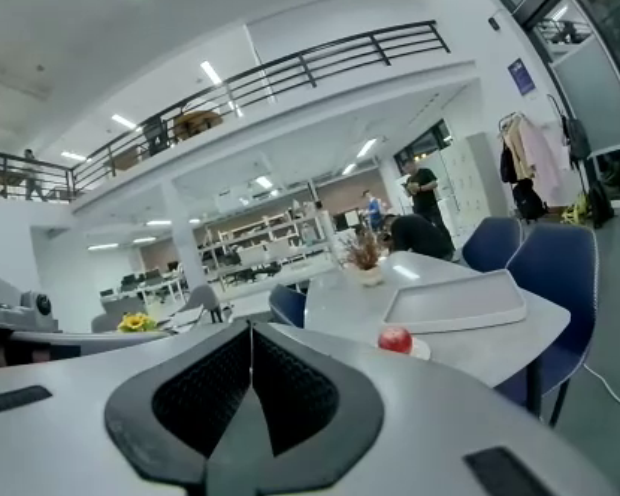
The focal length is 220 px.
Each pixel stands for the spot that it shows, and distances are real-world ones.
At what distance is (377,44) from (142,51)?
4162 mm

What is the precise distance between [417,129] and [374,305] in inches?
230.75

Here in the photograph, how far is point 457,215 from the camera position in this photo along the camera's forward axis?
14.779ft

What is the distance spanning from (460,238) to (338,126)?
3.252 meters

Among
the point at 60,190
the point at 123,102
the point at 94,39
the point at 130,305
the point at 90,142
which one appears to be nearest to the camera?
the point at 130,305

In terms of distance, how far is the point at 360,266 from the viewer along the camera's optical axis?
1.064 metres

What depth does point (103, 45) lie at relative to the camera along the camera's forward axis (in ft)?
6.135

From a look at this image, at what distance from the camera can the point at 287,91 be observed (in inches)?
115.65

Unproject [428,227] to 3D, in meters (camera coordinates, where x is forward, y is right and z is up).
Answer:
(2.275, 1.200, 0.177)

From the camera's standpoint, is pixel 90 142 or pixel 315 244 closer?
pixel 315 244

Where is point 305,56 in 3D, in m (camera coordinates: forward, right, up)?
(2.889, 0.094, 3.029)

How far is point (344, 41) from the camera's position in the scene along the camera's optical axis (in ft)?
9.275

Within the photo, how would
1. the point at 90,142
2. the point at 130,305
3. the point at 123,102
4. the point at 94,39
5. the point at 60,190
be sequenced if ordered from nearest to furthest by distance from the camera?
the point at 130,305, the point at 94,39, the point at 60,190, the point at 123,102, the point at 90,142

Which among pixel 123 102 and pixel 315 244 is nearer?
pixel 315 244

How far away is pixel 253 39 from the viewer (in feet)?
9.387

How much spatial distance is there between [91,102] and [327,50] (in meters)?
4.865

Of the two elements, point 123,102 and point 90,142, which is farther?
point 90,142

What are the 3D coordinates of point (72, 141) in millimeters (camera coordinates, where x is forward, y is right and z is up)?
(3785, -6828, 2996)

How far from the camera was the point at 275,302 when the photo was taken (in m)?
1.059

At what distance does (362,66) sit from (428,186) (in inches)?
80.99

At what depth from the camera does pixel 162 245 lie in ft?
19.283

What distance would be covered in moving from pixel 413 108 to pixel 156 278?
26.132 feet

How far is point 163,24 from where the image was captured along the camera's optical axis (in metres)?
2.129
